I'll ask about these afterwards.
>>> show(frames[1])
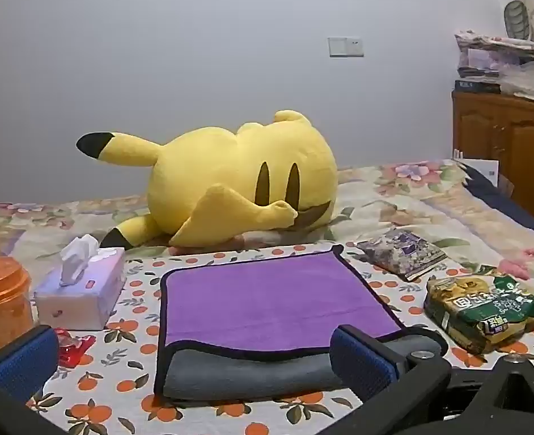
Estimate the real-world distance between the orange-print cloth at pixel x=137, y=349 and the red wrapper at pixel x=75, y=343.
7.5 cm
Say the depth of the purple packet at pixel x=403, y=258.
62.8 cm
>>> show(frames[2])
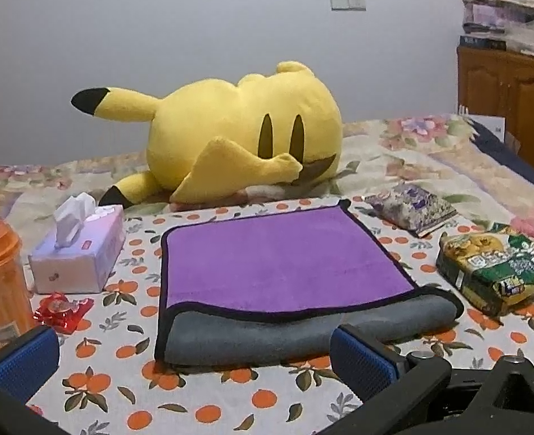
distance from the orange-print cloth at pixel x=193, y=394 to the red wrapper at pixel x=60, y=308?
19.6 cm
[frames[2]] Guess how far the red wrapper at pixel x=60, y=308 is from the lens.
41.9 cm
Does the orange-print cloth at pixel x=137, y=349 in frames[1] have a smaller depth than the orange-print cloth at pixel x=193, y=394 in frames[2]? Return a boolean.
false
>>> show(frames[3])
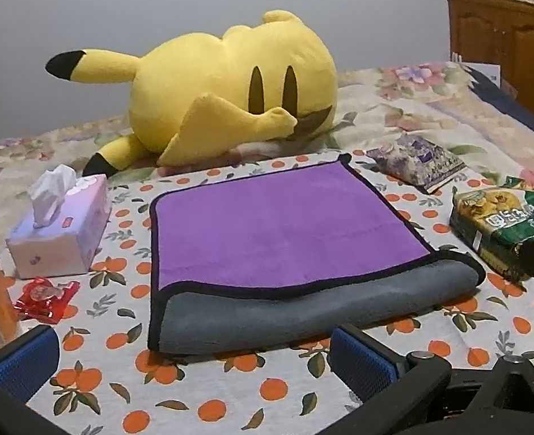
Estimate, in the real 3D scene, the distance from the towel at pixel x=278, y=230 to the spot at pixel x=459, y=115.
59.8 cm
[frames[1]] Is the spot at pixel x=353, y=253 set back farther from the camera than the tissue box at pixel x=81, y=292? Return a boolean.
true
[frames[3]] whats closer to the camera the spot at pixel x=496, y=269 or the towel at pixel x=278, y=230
the spot at pixel x=496, y=269
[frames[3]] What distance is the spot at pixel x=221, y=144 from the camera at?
65.8 cm
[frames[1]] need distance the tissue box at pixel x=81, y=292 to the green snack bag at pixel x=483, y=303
48.9 cm
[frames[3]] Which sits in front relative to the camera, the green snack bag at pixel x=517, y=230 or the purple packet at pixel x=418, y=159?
the green snack bag
